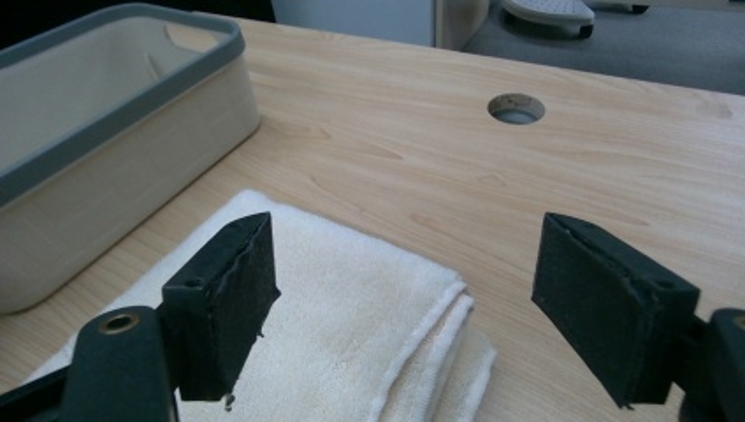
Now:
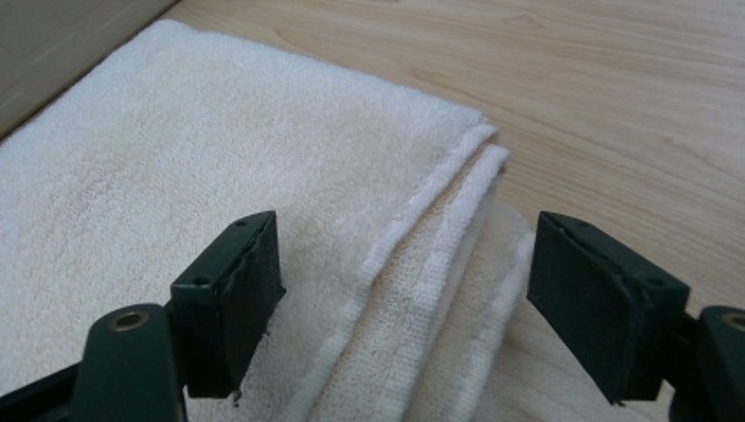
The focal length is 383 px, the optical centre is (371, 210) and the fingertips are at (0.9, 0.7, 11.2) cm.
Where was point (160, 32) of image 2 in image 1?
[247, 202]
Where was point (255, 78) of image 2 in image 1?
[314, 242]
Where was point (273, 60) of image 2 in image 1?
[325, 231]
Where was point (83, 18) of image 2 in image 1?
[173, 169]
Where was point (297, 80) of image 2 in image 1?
[341, 246]
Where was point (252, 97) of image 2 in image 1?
[311, 255]
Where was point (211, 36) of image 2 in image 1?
[284, 208]
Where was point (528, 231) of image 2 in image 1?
[490, 347]
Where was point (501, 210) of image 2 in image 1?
[473, 333]
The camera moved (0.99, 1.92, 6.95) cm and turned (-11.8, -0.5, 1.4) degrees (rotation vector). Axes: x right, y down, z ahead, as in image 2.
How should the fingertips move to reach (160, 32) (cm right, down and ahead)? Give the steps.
Match in image 1: (247, 202)
Lens distortion: small
With the camera's turn undone = (247, 202) rotated by (11.8, 0.5, -1.4) degrees = (246, 125)
Parallax in y = 125 - 32 = 93 px
Pixels from centre = 125 - 210 = -85 px
Depth = (focal length · move down - pixels from centre · move ahead) / parallax = (383 · 1.92 - (-85) · 6.95) / 93 = (735.36 - (-590.75)) / 93 = 1326.11 / 93 = 14.3 cm
Right of the camera = (x - centre x) · depth / focal length = (160 - 371) · 14.3 / 383 = -7.9 cm
Down from the camera = (y - centre y) · depth / focal length = (32 - 210) · 14.3 / 383 = -6.6 cm
From the fingertips = (right, down, depth) - fingertips = (-7.9, -6.6, 14.3) - (0.9, 0.7, 11.2) = (-8.8, -7.3, 3.1) cm
Between the fingers? no
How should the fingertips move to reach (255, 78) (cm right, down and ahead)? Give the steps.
Match in image 1: (314, 242)
Lens distortion: small
With the camera's turn undone = (314, 242) rotated by (11.8, 0.5, -1.4) degrees = (317, 164)
Parallax in y = 164 - 78 = 86 px
Pixels from centre = 164 - 210 = -46 px
Depth = (focal length · move down - pixels from centre · move ahead) / parallax = (383 · 1.92 - (-46) · 6.95) / 86 = (735.36 - (-319.7)) / 86 = 1055.06 / 86 = 12.3 cm
Right of the camera = (x - centre x) · depth / focal length = (255 - 371) · 12.3 / 383 = -3.7 cm
Down from the camera = (y - centre y) · depth / focal length = (78 - 210) · 12.3 / 383 = -4.2 cm
From the fingertips = (right, down, depth) - fingertips = (-3.7, -4.2, 12.3) - (0.9, 0.7, 11.2) = (-4.6, -4.9, 1.1) cm
Between the fingers? no
